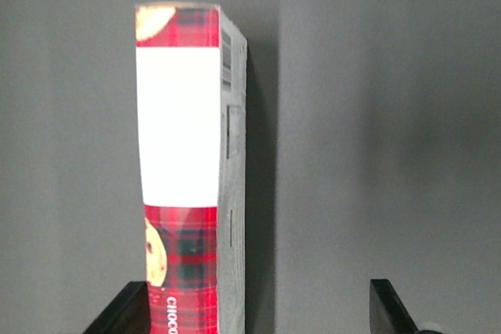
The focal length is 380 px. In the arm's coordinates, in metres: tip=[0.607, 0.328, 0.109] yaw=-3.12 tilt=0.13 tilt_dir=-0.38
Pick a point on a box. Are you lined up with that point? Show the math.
Box: pixel (190, 51)
Where the gripper would land: (284, 216)
Offset right in the picture ≈ -0.029 m
Offset up in the picture ≈ 0.100 m
Picture right, in the arm's axes = (cos(yaw), sin(yaw)) = (cos(-3.12), sin(-3.12)) = (-1.000, -0.022)
Picture up, in the arm's axes = (-sin(yaw), cos(yaw)) = (0.022, -1.000)
Move = offset right × picture right + offset up × picture up = -0.029 × (-1.000, -0.022) + 0.100 × (0.022, -1.000) = (0.031, -0.099) m
Goal = tip + move = (0.607, 0.328) + (0.031, -0.099) = (0.638, 0.229) m
Distance to move = √(0.031² + (-0.099)²) = 0.104 m
Lined up (within 0.02 m)? 0.104 ≥ 0.02, so no
